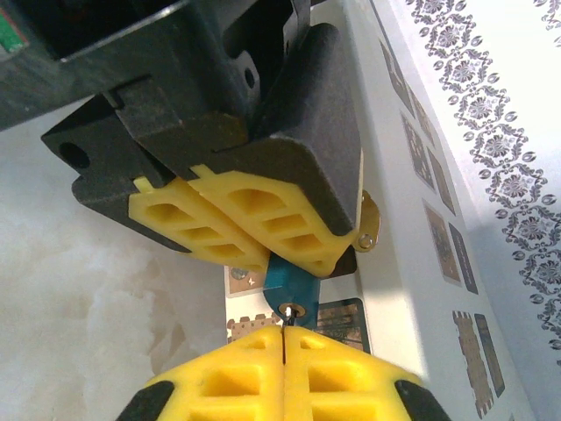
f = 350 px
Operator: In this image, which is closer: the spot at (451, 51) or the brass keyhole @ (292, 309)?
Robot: brass keyhole @ (292, 309)
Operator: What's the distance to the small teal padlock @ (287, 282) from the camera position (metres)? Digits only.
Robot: 0.098
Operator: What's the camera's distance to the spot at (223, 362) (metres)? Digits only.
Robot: 0.071
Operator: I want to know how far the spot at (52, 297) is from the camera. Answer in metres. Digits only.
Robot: 0.146
